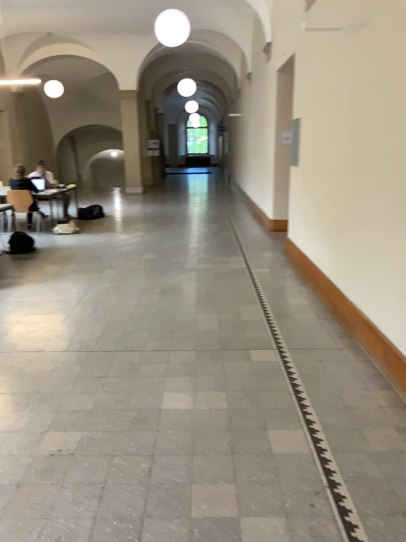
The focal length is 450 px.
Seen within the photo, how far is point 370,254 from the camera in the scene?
3230 millimetres

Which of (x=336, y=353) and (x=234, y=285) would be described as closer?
(x=336, y=353)

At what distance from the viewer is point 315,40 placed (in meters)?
4.59

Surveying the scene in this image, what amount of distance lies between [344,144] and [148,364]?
2.36 metres

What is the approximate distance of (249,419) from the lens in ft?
8.40

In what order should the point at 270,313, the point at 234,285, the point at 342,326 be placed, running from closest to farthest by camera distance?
the point at 342,326, the point at 270,313, the point at 234,285

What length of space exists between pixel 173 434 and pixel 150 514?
0.55m

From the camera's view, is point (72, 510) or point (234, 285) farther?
point (234, 285)

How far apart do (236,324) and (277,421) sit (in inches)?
57.2

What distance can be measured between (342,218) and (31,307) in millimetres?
2999

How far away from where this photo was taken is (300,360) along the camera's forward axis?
3262 millimetres

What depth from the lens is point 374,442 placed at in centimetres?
233

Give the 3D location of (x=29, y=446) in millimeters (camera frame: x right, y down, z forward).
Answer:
(-895, 942, 2338)

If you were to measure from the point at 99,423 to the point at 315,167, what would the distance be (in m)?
3.39

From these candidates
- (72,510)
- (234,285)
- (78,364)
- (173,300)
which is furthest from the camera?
(234,285)

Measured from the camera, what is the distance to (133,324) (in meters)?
3.94

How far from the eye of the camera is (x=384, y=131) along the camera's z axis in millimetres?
2918

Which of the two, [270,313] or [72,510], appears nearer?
[72,510]

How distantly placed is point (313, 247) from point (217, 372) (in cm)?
229

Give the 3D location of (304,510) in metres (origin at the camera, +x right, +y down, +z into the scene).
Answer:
(0.43, 1.04, 1.91)

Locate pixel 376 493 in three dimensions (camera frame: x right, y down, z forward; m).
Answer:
(0.77, 1.00, 1.99)

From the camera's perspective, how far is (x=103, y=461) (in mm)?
2215

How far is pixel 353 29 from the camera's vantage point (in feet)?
11.6
